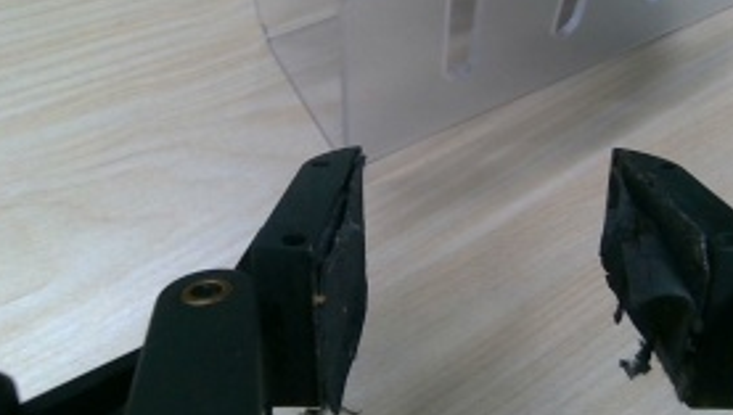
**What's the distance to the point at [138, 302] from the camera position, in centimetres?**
Somewhere near 16.0 cm.

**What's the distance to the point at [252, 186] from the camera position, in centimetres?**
Somewhere near 17.8 cm.

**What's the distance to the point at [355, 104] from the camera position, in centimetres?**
Somewhere near 14.9 cm.

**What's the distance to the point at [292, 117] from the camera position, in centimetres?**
Somewhere near 19.1 cm.

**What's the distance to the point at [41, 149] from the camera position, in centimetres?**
Somewhere near 18.4 cm.

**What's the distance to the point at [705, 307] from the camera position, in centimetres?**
Somewhere near 7.1 cm.

